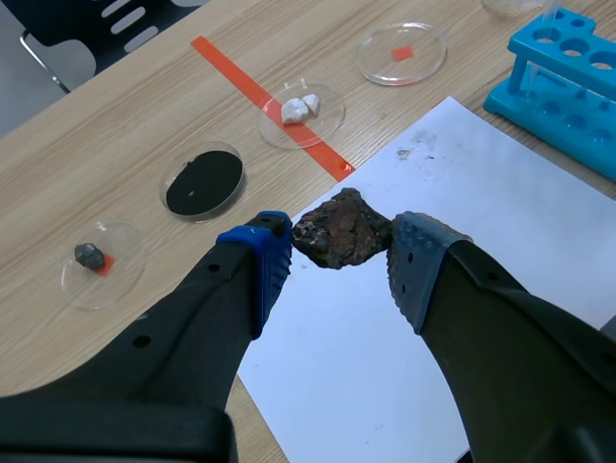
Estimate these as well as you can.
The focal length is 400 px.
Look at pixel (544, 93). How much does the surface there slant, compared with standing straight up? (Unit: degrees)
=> 85°
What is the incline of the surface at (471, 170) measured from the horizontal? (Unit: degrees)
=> 0°
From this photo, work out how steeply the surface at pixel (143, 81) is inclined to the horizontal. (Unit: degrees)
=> 0°
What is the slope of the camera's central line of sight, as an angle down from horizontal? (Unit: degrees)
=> 58°
